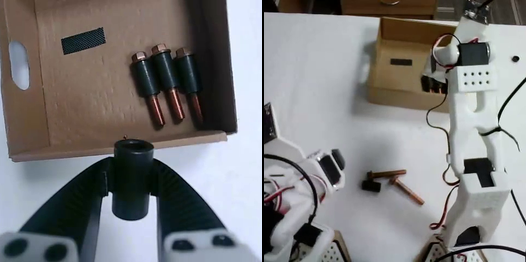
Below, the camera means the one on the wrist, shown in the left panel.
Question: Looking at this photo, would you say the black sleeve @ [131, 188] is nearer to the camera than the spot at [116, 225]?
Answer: Yes

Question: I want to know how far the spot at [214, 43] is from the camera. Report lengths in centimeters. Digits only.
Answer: 20.6

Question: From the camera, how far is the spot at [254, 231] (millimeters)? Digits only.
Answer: 231

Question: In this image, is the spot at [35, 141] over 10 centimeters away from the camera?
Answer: Yes

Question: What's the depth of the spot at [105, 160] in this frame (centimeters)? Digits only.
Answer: 13.4

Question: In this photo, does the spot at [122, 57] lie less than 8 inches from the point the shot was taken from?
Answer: No

